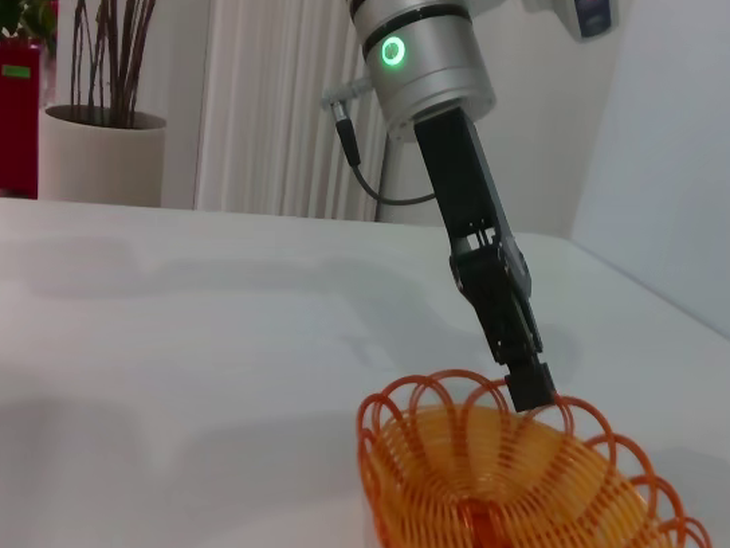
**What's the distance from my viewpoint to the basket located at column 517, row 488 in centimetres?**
The basket located at column 517, row 488 sits about 36.8 centimetres away.

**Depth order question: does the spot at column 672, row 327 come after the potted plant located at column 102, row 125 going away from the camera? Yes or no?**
no

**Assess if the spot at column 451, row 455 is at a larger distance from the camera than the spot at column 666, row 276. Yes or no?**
no

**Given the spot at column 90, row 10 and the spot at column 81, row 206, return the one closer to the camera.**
The spot at column 81, row 206 is closest.

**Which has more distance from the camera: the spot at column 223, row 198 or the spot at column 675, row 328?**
The more distant is the spot at column 223, row 198.

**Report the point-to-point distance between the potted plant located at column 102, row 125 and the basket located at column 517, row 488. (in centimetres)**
approx 224.0 centimetres

